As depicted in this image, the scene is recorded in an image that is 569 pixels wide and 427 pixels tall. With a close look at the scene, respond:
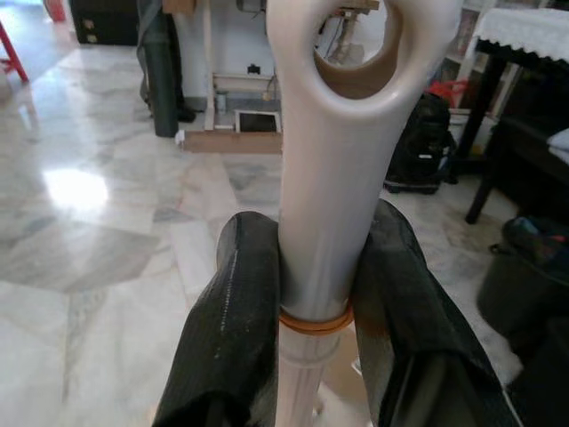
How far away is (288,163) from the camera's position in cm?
6.9

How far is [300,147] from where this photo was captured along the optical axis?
0.212 feet

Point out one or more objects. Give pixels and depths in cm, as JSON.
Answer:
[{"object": "broom handle", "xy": [332, 170], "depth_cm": 6.4}]

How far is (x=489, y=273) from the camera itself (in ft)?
3.43

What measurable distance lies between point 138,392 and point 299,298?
88.8cm

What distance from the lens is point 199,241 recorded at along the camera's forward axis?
1.22 meters

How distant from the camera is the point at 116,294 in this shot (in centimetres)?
101.1

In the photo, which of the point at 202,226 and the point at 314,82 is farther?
the point at 202,226

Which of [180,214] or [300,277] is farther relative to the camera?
[180,214]

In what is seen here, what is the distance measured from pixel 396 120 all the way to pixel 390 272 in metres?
0.03

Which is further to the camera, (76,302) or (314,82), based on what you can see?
(76,302)

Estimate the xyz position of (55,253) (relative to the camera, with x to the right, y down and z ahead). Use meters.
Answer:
(-0.727, 0.121, 1.110)

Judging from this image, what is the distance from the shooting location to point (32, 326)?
909mm

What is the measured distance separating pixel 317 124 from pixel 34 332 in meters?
1.10

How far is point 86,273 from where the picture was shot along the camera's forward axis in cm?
105.8

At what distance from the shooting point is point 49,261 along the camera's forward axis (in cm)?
107.8

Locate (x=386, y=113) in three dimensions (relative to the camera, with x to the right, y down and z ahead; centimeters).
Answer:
(1.6, -1.7, 6.1)

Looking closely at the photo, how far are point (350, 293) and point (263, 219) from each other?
0.03 meters
